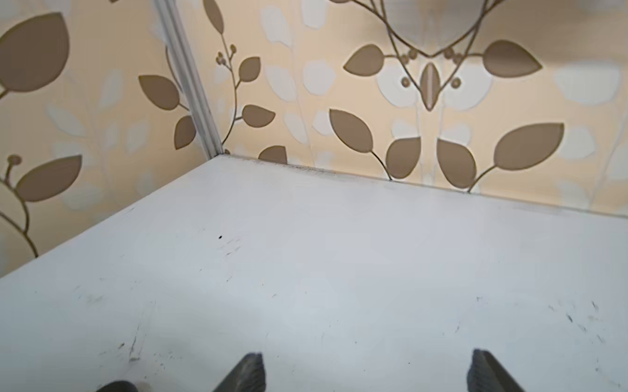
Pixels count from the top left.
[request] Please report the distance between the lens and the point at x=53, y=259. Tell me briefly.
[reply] 0.606 meters.
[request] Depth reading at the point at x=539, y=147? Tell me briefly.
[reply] Roughly 0.460 meters.
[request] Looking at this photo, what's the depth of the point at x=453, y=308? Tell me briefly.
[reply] Roughly 0.354 meters from the viewpoint.
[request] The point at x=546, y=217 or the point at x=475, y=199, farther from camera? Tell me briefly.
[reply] The point at x=475, y=199 is the farther one.
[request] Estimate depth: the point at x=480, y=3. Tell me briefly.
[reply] Roughly 0.423 meters.
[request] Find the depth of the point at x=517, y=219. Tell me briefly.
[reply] Depth: 0.454 meters.
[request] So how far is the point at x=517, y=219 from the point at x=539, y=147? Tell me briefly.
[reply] Looks like 0.119 meters.
